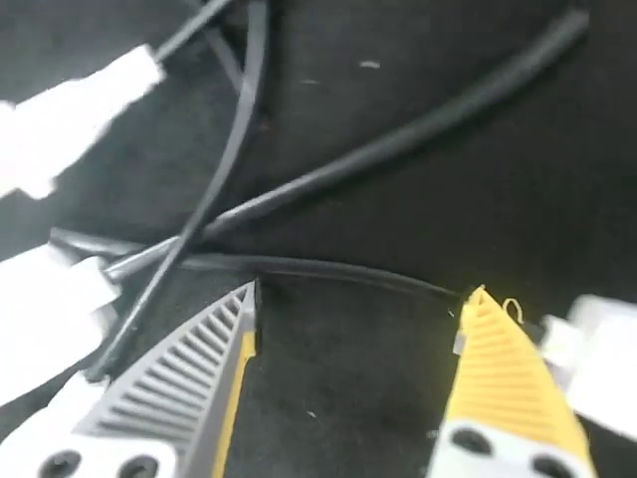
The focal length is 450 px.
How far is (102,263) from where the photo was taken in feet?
0.385

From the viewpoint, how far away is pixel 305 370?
0.131 metres

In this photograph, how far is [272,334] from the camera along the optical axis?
0.128 meters

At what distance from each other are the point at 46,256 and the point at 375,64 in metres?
0.094

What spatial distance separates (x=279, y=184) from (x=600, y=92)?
84 millimetres

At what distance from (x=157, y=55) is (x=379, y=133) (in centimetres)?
5.7

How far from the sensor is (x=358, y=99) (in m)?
0.113

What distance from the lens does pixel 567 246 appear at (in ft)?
0.404

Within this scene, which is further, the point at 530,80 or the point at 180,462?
the point at 530,80

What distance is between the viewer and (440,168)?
0.386 ft

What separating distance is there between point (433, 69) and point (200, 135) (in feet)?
0.196

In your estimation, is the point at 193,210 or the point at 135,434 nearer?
the point at 135,434

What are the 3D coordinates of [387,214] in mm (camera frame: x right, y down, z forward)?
(21, -5, 120)

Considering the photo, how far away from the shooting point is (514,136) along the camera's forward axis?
0.116m

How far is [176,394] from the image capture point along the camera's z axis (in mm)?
86

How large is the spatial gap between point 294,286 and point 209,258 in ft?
0.079

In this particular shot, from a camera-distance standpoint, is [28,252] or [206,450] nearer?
[206,450]

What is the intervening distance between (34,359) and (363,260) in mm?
88

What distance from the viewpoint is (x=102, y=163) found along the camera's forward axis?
0.115m

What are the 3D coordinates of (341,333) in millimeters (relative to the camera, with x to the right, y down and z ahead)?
(10, 29, 128)

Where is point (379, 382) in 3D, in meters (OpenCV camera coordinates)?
(0.021, 0.044, 0.132)
